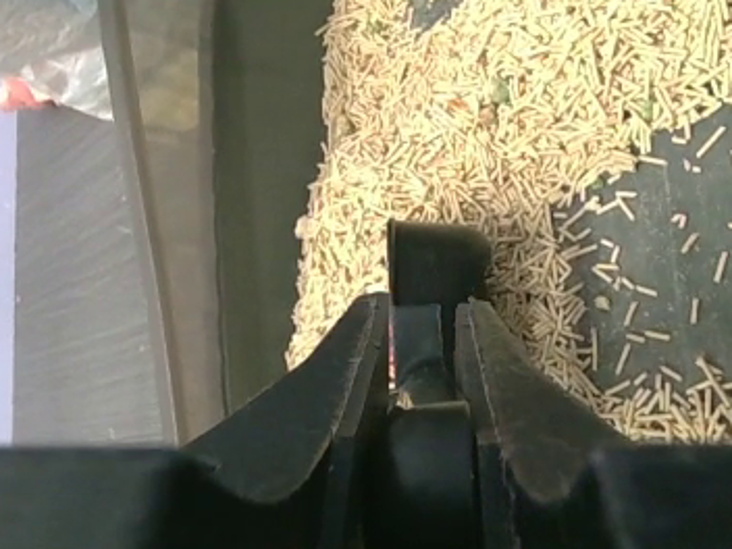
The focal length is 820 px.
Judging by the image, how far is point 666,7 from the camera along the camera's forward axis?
21.2 cm

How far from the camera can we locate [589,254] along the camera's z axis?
0.226m

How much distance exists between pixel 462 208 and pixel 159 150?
0.100 metres

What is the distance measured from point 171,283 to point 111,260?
306 mm

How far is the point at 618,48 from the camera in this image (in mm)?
222

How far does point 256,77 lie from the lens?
0.316 meters

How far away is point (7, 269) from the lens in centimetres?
78.0

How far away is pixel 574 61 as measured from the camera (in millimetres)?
234

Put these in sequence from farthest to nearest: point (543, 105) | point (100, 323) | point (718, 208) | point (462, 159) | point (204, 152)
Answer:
1. point (100, 323)
2. point (204, 152)
3. point (462, 159)
4. point (543, 105)
5. point (718, 208)

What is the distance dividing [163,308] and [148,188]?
3.8 centimetres

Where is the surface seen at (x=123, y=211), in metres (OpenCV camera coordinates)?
(-0.155, -0.042, 0.538)

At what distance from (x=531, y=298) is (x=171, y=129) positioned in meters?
0.132

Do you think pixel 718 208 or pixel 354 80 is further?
pixel 354 80

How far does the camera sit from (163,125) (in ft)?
0.896

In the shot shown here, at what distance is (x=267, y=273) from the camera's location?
0.303m

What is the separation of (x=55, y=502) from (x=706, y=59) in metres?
0.205

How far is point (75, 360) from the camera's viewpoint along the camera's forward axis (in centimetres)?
59.5

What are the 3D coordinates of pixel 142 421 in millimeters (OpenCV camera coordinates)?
(-129, 85, 496)

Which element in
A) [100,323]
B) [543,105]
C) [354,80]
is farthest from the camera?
[100,323]

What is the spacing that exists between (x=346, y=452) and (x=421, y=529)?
0.044 feet

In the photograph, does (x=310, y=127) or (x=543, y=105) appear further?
(x=310, y=127)

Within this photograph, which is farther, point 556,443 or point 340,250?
point 340,250

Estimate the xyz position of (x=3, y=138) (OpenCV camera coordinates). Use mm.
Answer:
(-344, -131, 799)
